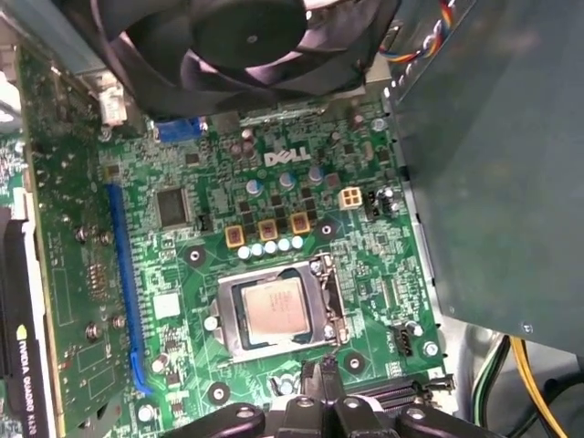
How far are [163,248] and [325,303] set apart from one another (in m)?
0.094

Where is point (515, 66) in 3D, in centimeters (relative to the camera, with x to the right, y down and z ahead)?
(7.5, -5.3, 12.0)

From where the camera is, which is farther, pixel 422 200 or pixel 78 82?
pixel 422 200

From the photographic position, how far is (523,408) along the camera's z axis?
21.0cm

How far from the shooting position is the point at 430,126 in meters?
0.184

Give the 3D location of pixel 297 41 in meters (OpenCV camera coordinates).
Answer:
(0.002, -0.062, 0.122)

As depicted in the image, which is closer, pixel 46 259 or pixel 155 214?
pixel 46 259

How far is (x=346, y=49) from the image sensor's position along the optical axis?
0.464ft

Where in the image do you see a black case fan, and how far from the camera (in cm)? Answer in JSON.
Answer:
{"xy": [246, 36], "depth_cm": 11.4}

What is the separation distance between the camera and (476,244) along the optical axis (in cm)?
16.4

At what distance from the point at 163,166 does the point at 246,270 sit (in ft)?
0.249

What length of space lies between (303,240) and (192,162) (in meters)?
0.077

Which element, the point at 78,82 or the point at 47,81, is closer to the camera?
the point at 47,81

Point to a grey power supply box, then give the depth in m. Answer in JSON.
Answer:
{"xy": [493, 164], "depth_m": 0.141}

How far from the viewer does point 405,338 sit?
0.193m

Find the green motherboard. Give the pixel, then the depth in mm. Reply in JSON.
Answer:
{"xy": [173, 265], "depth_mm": 199}

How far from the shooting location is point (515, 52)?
11.9 cm

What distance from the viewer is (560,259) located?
0.383ft

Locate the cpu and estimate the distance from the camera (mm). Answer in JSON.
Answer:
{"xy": [273, 307], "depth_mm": 194}

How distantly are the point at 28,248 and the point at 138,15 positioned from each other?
3.49 inches

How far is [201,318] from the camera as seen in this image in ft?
0.646
